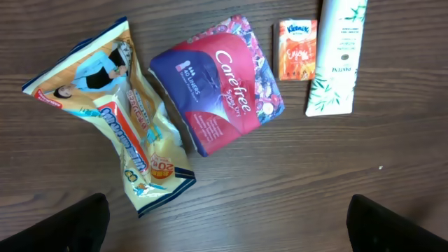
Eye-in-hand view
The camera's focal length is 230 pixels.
camera view, up or down, to get the fingers pointed at the small orange tissue packet
Up
Is the purple soft-plastic Carefree pack on the gripper's line, within 20 mm?
Yep
How far do I need to slide sideways to line up with the yellow foil snack bag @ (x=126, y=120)? Measure in millimetres.
100 mm to the left
